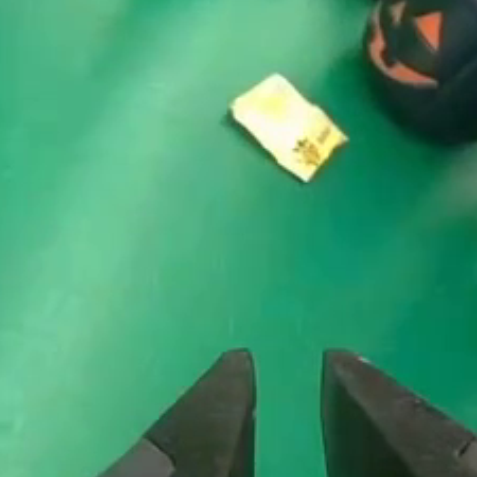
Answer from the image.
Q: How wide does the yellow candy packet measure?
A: 7.7 cm
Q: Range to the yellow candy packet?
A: 52.0 cm
